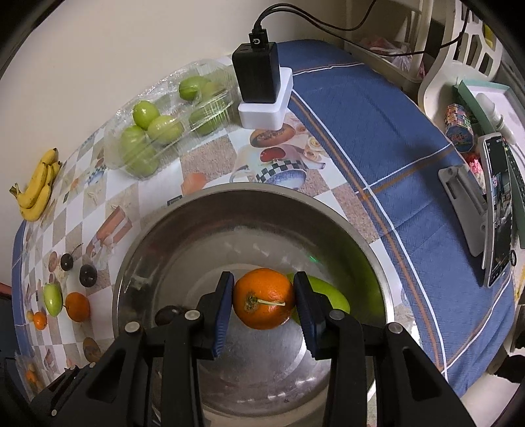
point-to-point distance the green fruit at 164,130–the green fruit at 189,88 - 3.8 inches
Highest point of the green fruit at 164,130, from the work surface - 1.8 inches
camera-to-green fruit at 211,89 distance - 8.1 inches
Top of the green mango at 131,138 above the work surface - 1.5 inches
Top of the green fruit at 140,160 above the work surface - 1.5 inches
